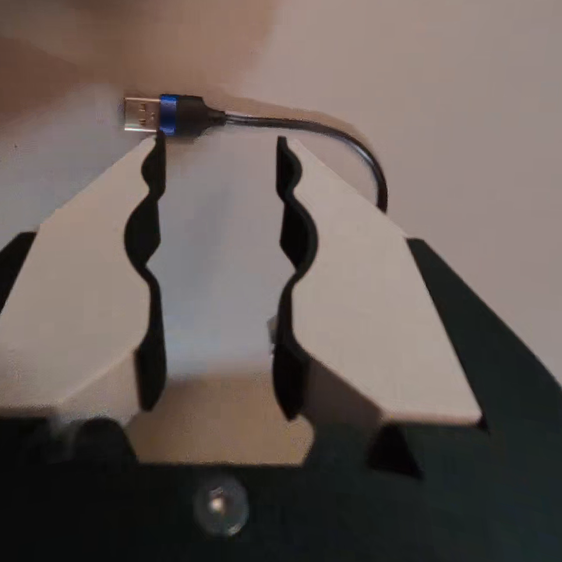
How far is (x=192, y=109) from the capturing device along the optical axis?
6.14 inches

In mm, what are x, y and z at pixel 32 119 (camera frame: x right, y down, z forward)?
(-88, -57, 147)

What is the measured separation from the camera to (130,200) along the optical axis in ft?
0.319

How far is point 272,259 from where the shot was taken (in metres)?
0.200

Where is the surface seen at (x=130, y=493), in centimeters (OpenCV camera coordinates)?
(-1.7, 2.2, 5.5)

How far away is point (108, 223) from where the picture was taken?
9.2 centimetres

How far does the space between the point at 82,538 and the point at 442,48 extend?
0.195 metres

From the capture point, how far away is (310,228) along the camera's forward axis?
0.319 ft

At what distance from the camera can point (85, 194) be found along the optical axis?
0.098 m

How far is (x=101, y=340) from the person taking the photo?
72 mm

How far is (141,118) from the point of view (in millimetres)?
157

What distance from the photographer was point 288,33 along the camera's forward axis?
161mm

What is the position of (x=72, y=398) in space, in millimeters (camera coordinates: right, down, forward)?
(-29, 15, 66)
